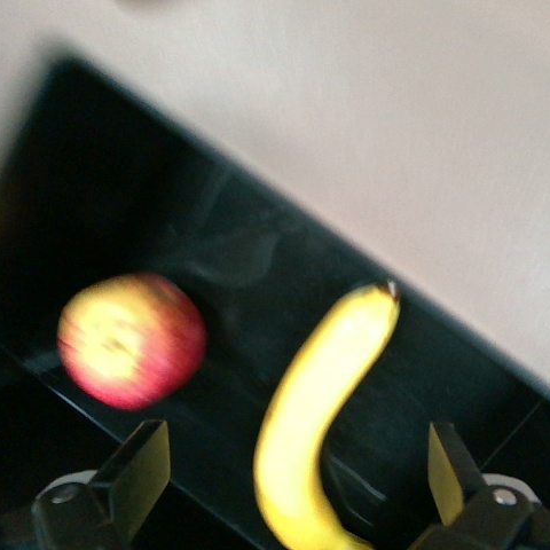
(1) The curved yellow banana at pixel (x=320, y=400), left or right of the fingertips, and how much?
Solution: Right 0.6 centimetres
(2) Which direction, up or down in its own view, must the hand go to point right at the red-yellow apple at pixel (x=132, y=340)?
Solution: Up
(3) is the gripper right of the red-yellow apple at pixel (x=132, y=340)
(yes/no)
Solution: Yes
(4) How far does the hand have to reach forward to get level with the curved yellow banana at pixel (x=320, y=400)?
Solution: 8.8 centimetres
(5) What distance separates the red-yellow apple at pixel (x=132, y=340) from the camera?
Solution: 23.9 centimetres
